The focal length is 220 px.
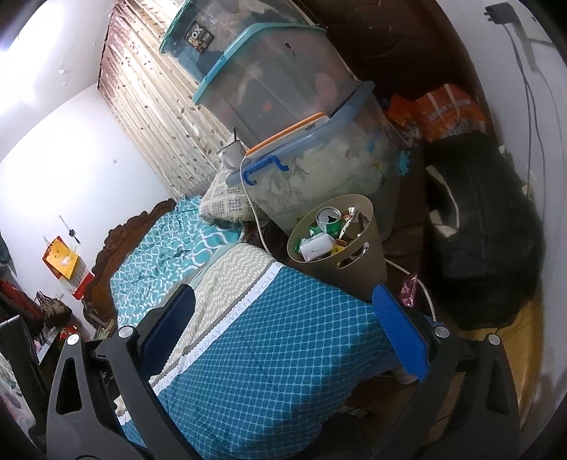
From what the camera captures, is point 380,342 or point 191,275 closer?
point 380,342

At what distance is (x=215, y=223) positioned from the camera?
1.017 meters

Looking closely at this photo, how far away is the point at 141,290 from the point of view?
1.247 meters

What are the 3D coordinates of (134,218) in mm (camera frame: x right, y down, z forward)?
(-1718, -112, 2079)

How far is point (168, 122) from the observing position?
62.73 inches

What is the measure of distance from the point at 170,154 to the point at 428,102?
2.211m

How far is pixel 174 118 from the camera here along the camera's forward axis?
1.531 meters

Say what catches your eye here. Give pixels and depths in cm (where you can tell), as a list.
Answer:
- black bag [482,226]
- can [328,218]: 47.8 cm
- orange bag [447,113]: 70.4 cm
- pink wrapper [409,290]: 42.4 cm

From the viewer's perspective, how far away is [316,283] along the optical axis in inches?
13.06

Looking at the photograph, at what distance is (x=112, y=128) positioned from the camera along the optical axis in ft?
6.305

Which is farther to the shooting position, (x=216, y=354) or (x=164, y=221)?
(x=164, y=221)

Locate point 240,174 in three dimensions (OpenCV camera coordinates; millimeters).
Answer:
(-126, -155, 610)

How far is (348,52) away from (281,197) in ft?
3.343

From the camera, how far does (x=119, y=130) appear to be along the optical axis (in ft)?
6.549

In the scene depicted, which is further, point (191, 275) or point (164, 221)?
point (164, 221)

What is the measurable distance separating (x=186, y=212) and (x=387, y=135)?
1.965 meters

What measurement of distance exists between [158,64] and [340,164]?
5.641ft

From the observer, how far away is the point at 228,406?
0.748 ft
